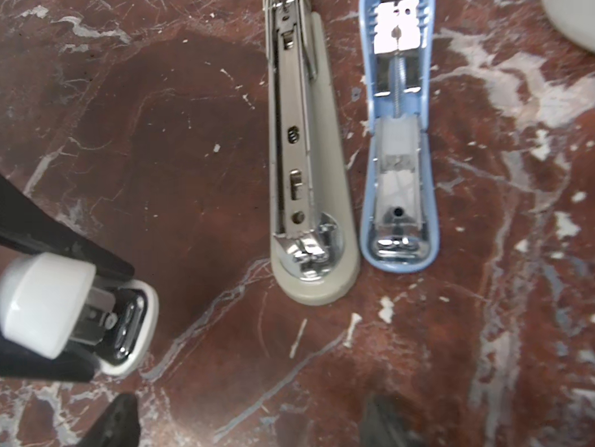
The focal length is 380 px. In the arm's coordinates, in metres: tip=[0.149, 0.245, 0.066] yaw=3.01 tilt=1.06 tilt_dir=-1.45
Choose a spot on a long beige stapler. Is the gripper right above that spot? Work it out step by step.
Long beige stapler: pixel (307, 180)
Where the gripper would land: (306, 419)
Offset right in the image ≈ 0.016 m
Offset up in the image ≈ 0.076 m
Image right, in the arm's axes = (cos(yaw), sin(yaw)) = (cos(3.01), sin(3.01)) = (-0.991, 0.131)
Image up, in the arm's axes = (-sin(yaw), cos(yaw)) = (-0.131, -0.991)
Move = offset right × image right + offset up × image up = 0.016 × (-0.991, 0.131) + 0.076 × (-0.131, -0.991) = (-0.026, -0.073) m
Goal = tip + move = (0.149, 0.245) + (-0.026, -0.073) = (0.123, 0.172) m
Length of the move = √((-0.026)² + (-0.073)²) = 0.077 m
Lined up (within 0.02 m)? 0.077 ≥ 0.02, so no
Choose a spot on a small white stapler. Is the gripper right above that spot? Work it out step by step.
Small white stapler: pixel (45, 307)
Where the gripper would land: (306, 419)
Offset right in the image ≈ -0.044 m
Offset up in the image ≈ 0.022 m
Image right, in the arm's axes = (cos(yaw), sin(yaw)) = (cos(3.01), sin(3.01)) = (-0.991, 0.131)
Image up, in the arm's axes = (-sin(yaw), cos(yaw)) = (-0.131, -0.991)
Move = offset right × image right + offset up × image up = -0.044 × (-0.991, 0.131) + 0.022 × (-0.131, -0.991) = (0.041, -0.028) m
Goal = tip + move = (0.149, 0.245) + (0.041, -0.028) = (0.190, 0.217) m
Length of the move = √(0.041² + (-0.028)²) = 0.050 m
Lined up (within 0.02 m)? 0.050 ≥ 0.02, so no
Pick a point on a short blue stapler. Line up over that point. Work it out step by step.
Short blue stapler: pixel (398, 180)
Where the gripper would land: (306, 419)
Offset right in the image ≈ 0.049 m
Offset up in the image ≈ 0.073 m
Image right, in the arm's axes = (cos(yaw), sin(yaw)) = (cos(3.01), sin(3.01)) = (-0.991, 0.131)
Image up, in the arm's axes = (-sin(yaw), cos(yaw)) = (-0.131, -0.991)
Move = offset right × image right + offset up × image up = 0.049 × (-0.991, 0.131) + 0.073 × (-0.131, -0.991) = (-0.058, -0.066) m
Goal = tip + move = (0.149, 0.245) + (-0.058, -0.066) = (0.091, 0.179) m
Length of the move = √((-0.058)² + (-0.066)²) = 0.088 m
Lined up before the move (within 0.02 m)? 0.088 ≥ 0.02, so no
